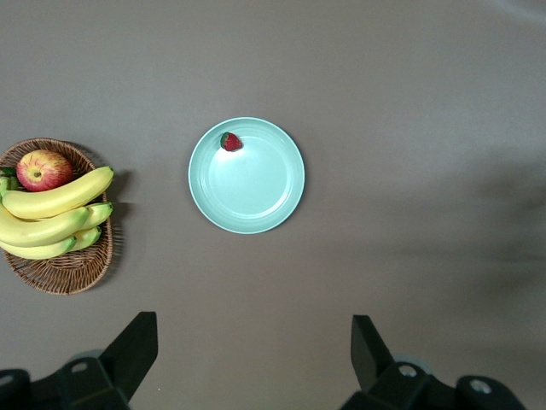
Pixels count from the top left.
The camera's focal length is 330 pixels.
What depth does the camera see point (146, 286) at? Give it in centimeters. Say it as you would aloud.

Sixty-two centimetres

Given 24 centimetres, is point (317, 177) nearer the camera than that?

No

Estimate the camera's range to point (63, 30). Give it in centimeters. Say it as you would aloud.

Fifty-six centimetres

